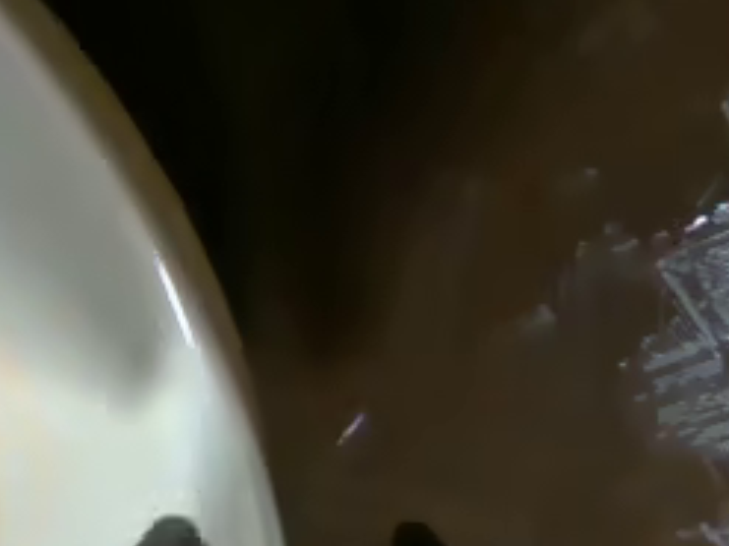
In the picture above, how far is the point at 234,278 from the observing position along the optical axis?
0.359ft

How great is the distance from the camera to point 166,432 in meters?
0.11

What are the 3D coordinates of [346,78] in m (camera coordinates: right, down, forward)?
(-0.002, -0.019, 0.092)

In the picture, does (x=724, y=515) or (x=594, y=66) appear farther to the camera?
(x=724, y=515)

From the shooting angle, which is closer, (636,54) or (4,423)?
(636,54)

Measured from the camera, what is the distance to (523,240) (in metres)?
0.10

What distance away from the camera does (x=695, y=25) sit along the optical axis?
0.08 m

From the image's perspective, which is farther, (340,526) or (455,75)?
(340,526)

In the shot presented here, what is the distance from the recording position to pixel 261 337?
4.46 inches

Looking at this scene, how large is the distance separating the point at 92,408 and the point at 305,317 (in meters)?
0.03

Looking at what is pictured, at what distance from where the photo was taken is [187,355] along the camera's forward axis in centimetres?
10.1

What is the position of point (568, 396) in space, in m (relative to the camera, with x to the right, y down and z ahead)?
(0.022, 0.013, 0.109)

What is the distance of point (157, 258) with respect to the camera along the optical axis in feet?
0.31

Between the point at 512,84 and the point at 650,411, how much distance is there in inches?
1.61

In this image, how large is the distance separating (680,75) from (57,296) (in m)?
0.07

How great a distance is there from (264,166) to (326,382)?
1.14 inches

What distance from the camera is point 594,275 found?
0.10 m

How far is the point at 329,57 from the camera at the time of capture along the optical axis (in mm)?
92

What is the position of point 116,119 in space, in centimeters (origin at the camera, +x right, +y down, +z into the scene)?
(-2.6, -1.6, 9.6)

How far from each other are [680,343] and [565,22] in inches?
1.45

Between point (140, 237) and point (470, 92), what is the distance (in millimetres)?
35
